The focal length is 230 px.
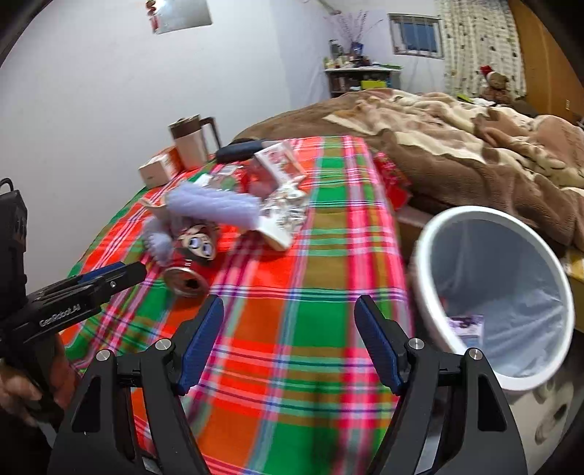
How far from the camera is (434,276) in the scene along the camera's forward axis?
272mm

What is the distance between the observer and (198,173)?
0.485m

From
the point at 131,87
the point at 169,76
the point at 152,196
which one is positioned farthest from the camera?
the point at 169,76

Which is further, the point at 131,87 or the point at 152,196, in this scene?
the point at 131,87

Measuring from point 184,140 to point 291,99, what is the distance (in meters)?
1.519

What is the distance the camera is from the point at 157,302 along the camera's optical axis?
222 millimetres

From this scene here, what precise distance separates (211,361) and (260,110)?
165.4 centimetres

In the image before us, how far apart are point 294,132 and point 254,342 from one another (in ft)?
1.867

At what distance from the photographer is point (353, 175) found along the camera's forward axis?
0.336 metres

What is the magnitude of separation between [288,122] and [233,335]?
674 millimetres

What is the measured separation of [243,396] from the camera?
0.454 ft

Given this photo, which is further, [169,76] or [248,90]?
[248,90]

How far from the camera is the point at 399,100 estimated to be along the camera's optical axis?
96.2 centimetres

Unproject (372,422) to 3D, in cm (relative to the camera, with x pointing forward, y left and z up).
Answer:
(10.7, -5.8, -12.2)

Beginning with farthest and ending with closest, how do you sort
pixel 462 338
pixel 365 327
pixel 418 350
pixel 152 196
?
pixel 152 196 → pixel 462 338 → pixel 365 327 → pixel 418 350

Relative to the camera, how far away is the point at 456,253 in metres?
0.253

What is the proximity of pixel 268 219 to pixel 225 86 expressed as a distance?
1.371 m

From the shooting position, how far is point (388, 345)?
7.4 cm

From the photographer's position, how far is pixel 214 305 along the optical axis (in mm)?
104

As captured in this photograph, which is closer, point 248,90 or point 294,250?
point 294,250

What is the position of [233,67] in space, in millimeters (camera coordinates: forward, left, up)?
(1111, 346, 1140)

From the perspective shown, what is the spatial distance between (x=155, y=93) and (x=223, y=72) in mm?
480

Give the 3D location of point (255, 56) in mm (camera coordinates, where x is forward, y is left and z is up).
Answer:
(1190, 219, 1328)
